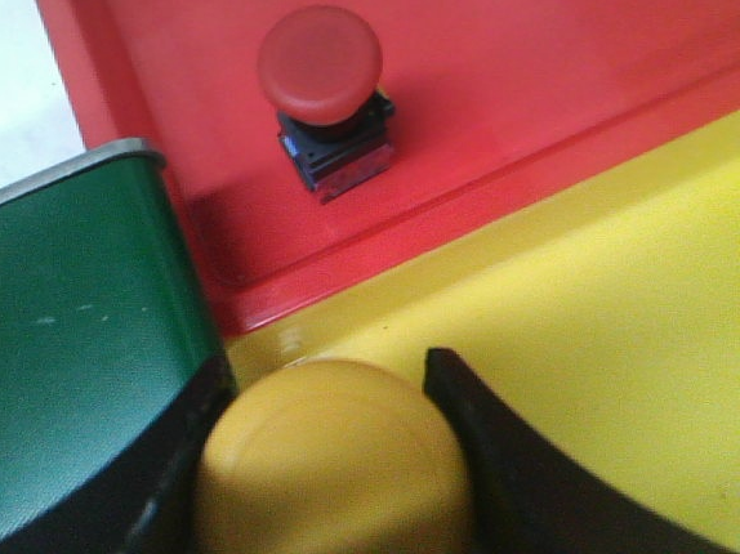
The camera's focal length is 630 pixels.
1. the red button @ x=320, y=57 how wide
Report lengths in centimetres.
3.9 centimetres
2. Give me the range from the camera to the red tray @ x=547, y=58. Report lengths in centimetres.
27.5 centimetres
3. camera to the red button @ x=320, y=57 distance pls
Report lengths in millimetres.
200 millimetres
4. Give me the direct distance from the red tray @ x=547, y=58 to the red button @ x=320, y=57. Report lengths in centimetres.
12.5 centimetres
